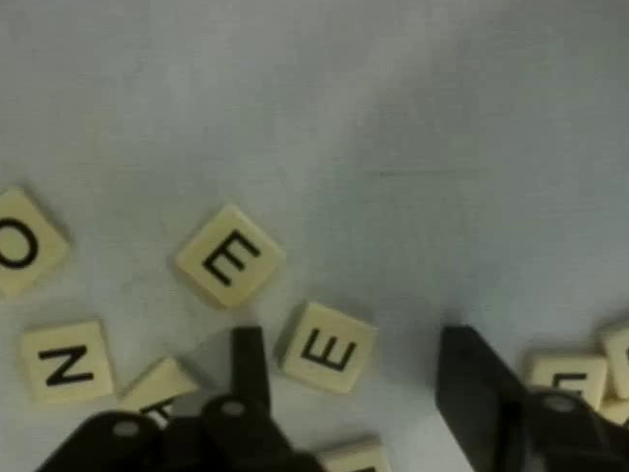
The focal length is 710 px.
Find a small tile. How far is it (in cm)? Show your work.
Position in the image: (230, 257)
Edge pixels: (198, 289), (260, 228)
Apparent span = √((260 − 198)² + (289 − 228)²) = 87 px
Physical span ≈ 2.0 cm
Distance = focal length × physical span / apparent span = 710 × 2.0 / 87 = 16.3 cm
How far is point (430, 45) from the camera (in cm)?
14.6
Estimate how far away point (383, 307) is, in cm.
16.5
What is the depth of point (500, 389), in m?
0.136
